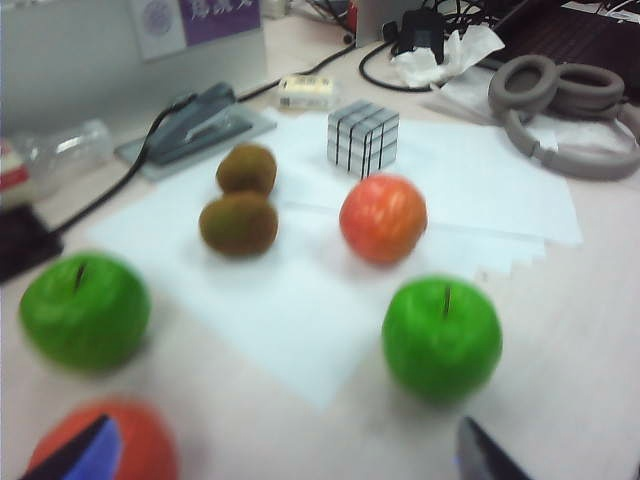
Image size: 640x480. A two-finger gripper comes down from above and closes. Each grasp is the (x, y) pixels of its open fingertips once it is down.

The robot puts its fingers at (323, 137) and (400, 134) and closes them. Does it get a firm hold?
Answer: Yes

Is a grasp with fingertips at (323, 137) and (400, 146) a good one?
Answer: Yes

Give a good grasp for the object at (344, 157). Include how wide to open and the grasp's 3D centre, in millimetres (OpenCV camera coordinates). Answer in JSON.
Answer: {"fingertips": [[324, 141], [400, 136]], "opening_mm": 89, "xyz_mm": [39, -118, 523]}

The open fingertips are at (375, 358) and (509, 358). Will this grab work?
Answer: Yes

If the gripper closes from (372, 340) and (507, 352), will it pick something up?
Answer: Yes

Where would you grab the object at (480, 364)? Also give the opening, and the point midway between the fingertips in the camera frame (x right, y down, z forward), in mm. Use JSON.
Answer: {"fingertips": [[376, 319], [509, 362]], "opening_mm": 90, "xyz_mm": [75, 66, 306]}

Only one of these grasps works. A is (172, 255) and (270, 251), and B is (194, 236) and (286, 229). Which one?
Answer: B

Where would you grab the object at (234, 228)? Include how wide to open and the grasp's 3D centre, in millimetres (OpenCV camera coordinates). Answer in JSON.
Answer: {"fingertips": [[194, 242], [284, 219]], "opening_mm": 84, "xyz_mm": [-81, -10, 418]}

